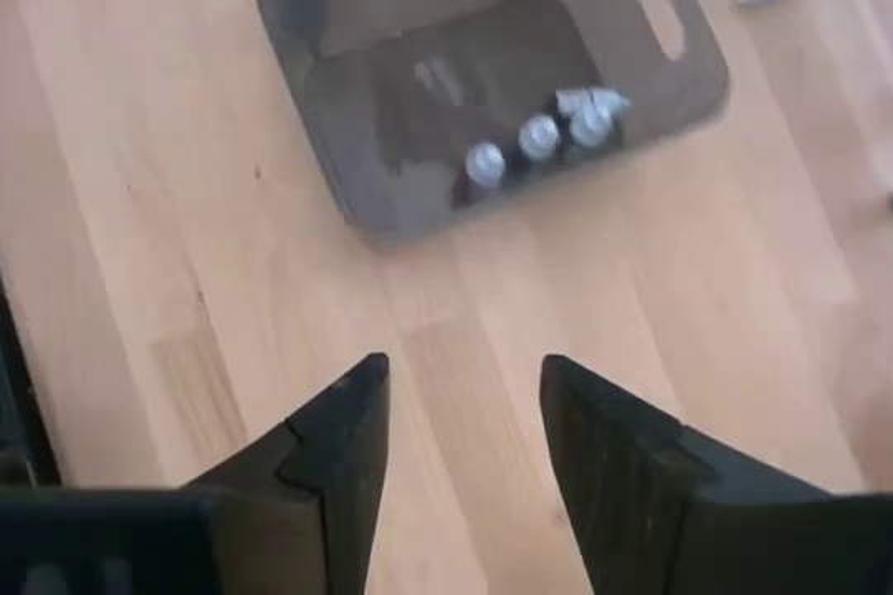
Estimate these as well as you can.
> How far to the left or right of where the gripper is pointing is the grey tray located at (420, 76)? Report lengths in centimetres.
left: 1.3 centimetres
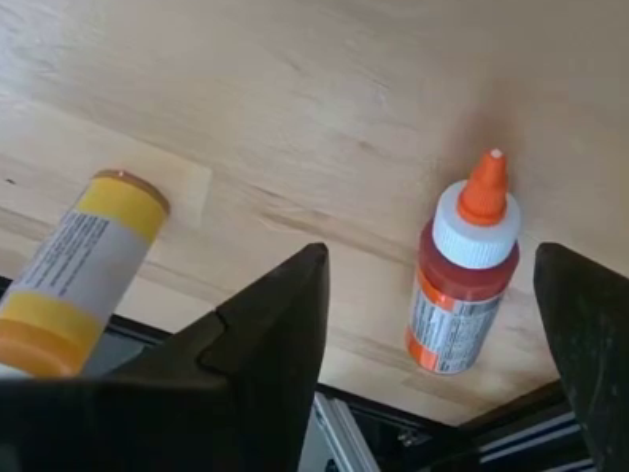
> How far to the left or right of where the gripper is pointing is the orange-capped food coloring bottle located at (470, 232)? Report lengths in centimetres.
right: 1.4 centimetres
